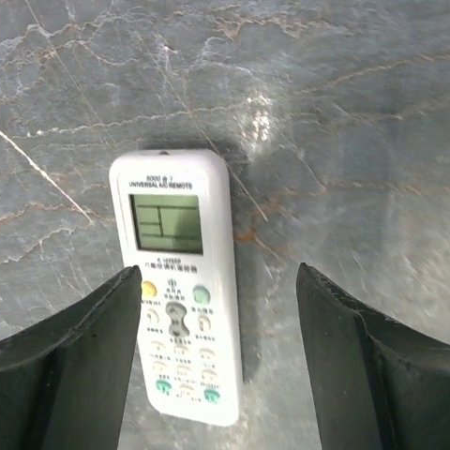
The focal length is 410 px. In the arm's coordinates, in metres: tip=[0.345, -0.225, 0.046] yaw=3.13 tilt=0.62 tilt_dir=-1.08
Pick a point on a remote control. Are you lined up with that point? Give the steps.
Remote control: pixel (170, 183)
Spot straight below the gripper: (234, 258)
Offset right in the image ≈ -0.024 m
Offset up in the image ≈ 0.032 m
Image right, in the arm's axes = (cos(yaw), sin(yaw)) = (cos(3.13), sin(3.13)) = (-1.000, 0.012)
Image up, in the arm's axes = (-sin(yaw), cos(yaw)) = (-0.012, -1.000)
Move = offset right * image right + offset up * image up = -0.024 * (-1.000, 0.012) + 0.032 * (-0.012, -1.000) = (0.024, -0.032) m
Target = tip + move = (0.345, -0.225) + (0.024, -0.032) = (0.369, -0.257) m
Distance to move = sqrt(0.024^2 + (-0.032)^2) = 0.040 m
Lined up (within 0.02 m)? 0.040 >= 0.02, so no
